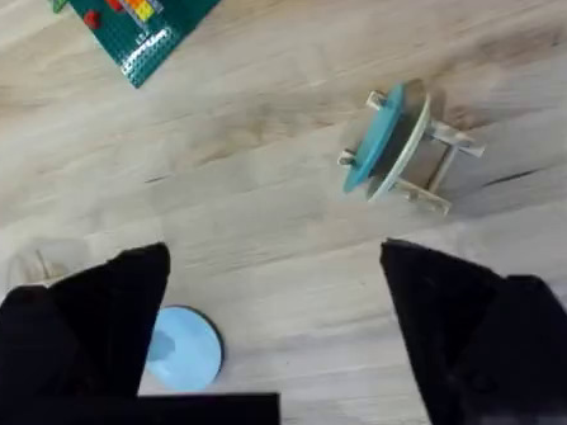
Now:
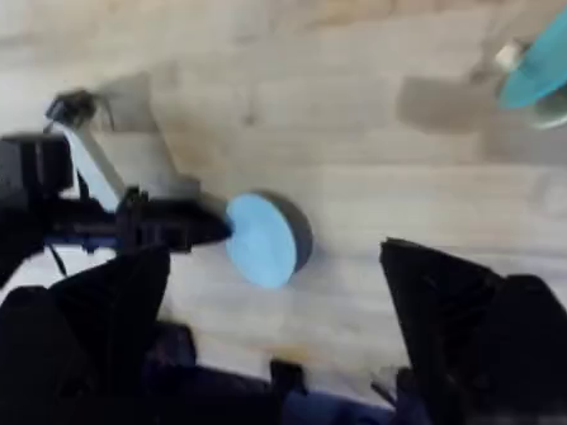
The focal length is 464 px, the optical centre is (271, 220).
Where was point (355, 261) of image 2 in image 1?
[276, 353]
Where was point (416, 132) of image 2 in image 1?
[297, 229]
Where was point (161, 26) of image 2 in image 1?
[83, 182]
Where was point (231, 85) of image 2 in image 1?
[146, 219]
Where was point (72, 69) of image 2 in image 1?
[6, 230]
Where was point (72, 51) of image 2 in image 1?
[6, 215]
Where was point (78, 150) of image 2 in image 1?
hidden
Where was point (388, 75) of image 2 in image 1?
[266, 190]
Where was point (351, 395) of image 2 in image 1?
out of view
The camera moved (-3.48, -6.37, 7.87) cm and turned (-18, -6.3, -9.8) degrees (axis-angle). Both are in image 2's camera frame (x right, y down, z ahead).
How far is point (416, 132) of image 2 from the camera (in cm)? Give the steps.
Same point in image 1: (297, 229)
Lens distortion: small
Without the rotation = (297, 229) rotated by (18, 6.3, 9.8) degrees = (362, 88)
Disparity in x = 362 − 416 = -54 px
Pixels from centre = 362 − 271 = 91 px
Depth = (focal length × move right − pixels from centre × move ahead) ÷ disparity = (464 × (-3.48) − 91 × 7.87) ÷ (-54) = (-1614.72 − 716.17) ÷ (-54) = -2330.89 ÷ (-54) = 43.2 cm
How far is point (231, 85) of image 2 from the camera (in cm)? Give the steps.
Same point in image 1: (146, 219)
Lens distortion: small
Without the rotation = (146, 219) rotated by (18, 6.3, 9.8) degrees = (209, 52)
Disparity in y = 52 − 85 = -33 px
Pixels from centre = 52 − 220 = -168 px
Depth = (focal length × move down − pixels from centre × move ahead) ÷ disparity = (464 × (-6.37) − (-168) × 7.87) ÷ (-33) = (-2955.68 − (-1322.16)) ÷ (-33) = -1633.52 ÷ (-33) = 49.5 cm
